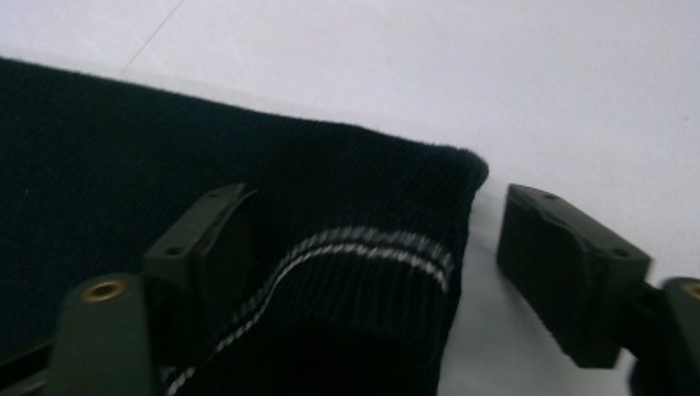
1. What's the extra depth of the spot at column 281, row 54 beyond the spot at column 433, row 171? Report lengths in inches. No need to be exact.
2 inches behind.
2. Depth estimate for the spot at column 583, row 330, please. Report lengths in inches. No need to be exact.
Looks like 3 inches.
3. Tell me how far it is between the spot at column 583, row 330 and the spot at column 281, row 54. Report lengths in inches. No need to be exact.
About 5 inches apart.
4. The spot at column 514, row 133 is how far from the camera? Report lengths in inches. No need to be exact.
Roughly 5 inches.
